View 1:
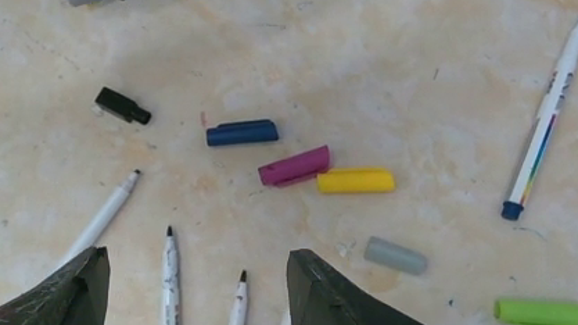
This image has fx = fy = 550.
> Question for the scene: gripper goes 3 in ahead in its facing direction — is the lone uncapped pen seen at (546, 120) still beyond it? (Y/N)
Y.
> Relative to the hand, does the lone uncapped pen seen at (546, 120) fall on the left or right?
The lone uncapped pen seen at (546, 120)? right.
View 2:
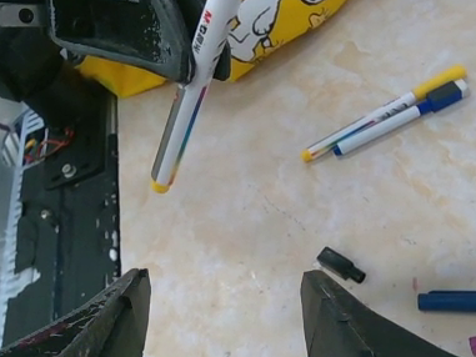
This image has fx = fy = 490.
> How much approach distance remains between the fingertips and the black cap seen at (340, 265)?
The black cap seen at (340, 265) is 4.2 in ahead.
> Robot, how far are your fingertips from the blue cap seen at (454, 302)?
7.9 in in a straight line.
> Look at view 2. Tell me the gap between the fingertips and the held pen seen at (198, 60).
Approximately 2.9 in.
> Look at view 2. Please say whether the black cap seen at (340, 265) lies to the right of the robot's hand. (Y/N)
Y.
